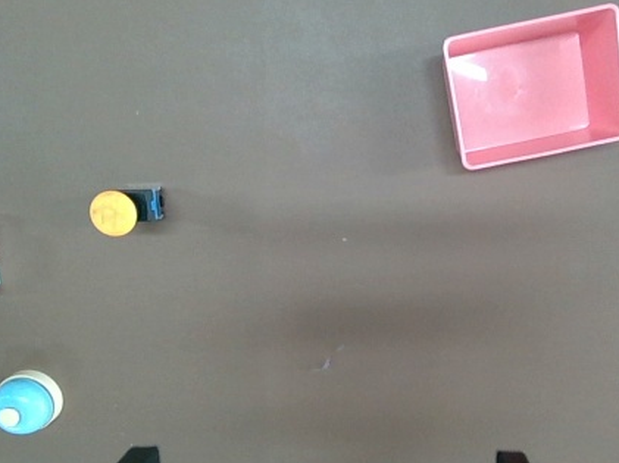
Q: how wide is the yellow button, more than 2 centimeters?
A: Yes.
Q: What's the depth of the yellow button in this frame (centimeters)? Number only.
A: 47.9
